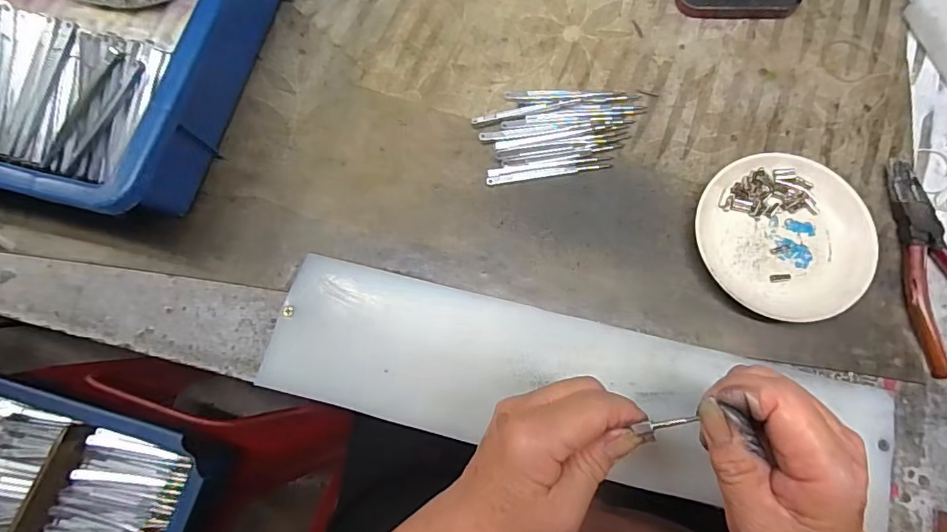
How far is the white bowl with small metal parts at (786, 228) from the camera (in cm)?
34.5
